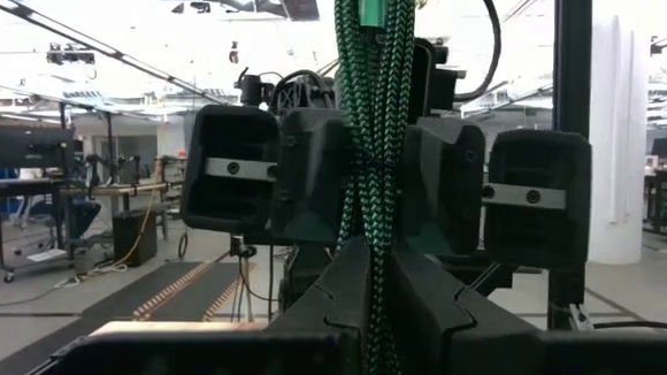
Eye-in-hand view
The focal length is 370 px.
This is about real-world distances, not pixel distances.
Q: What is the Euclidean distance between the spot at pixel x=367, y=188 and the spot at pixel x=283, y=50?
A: 5149 mm
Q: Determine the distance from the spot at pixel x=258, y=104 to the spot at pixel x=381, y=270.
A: 960 mm
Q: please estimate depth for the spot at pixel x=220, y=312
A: 2623 mm
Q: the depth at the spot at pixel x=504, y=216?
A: 166 mm
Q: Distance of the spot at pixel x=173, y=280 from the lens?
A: 3333 mm
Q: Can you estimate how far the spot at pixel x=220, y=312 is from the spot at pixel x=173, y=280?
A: 950 mm
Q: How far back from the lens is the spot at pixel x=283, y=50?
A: 4886 mm
